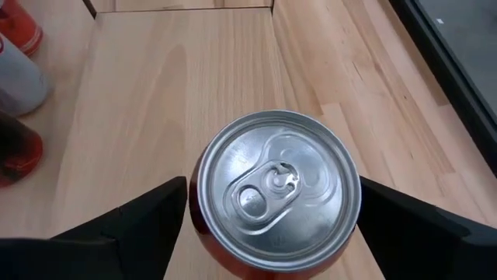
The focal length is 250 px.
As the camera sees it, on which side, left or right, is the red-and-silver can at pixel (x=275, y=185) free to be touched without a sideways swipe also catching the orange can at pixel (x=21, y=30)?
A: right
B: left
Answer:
A
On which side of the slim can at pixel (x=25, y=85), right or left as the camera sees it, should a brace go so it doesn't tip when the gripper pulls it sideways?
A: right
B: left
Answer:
A
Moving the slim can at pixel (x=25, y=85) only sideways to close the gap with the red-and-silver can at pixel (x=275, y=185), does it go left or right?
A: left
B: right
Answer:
B
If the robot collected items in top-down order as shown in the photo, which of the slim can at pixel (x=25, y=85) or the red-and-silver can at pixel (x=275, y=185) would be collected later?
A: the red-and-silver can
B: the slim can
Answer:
A
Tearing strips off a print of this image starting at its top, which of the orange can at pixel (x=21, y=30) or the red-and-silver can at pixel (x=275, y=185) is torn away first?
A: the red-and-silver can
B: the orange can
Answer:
B
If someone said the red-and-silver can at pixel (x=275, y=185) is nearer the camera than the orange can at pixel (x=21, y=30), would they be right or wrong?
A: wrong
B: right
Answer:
B
